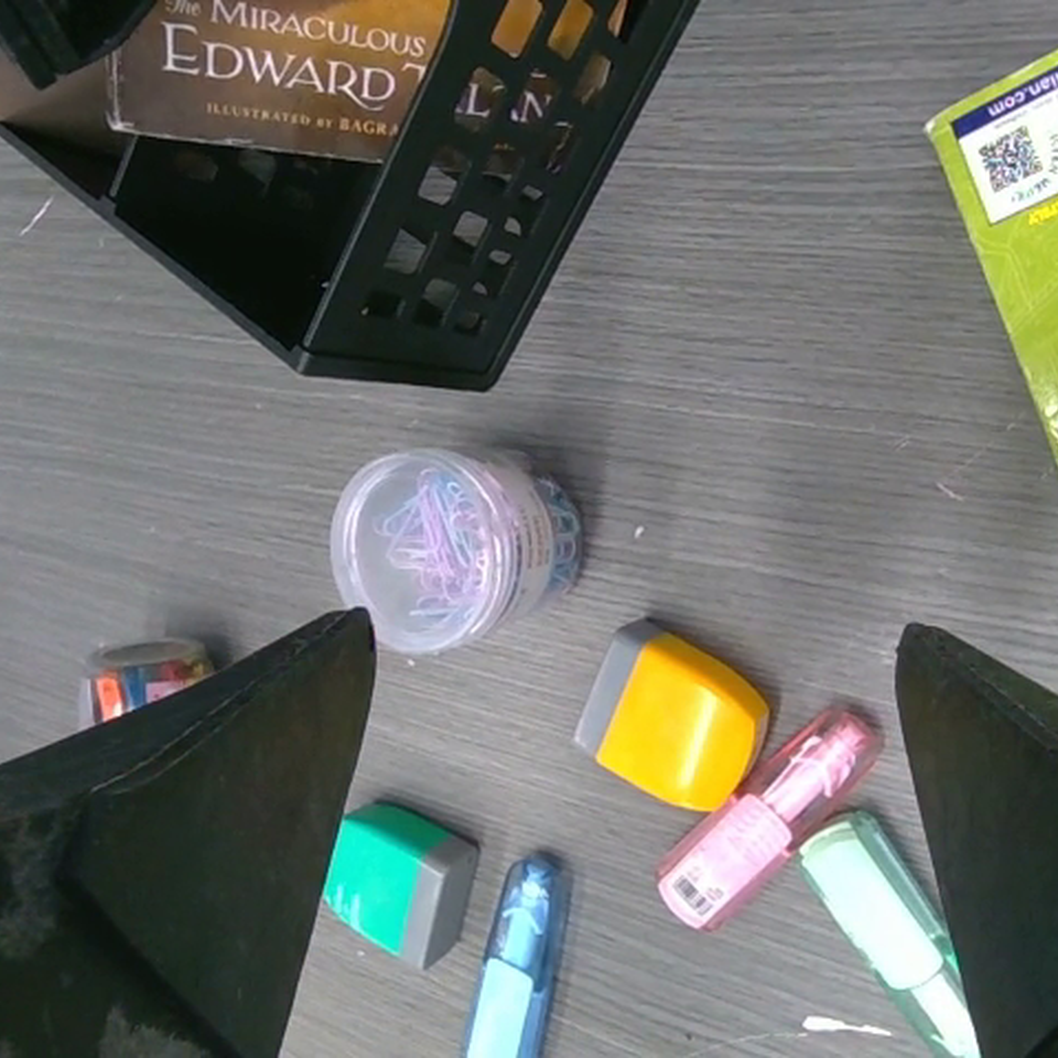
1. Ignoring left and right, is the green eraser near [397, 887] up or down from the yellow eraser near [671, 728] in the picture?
down
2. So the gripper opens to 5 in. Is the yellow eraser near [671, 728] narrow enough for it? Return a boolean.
True
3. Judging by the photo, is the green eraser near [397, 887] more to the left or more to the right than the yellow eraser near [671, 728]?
left
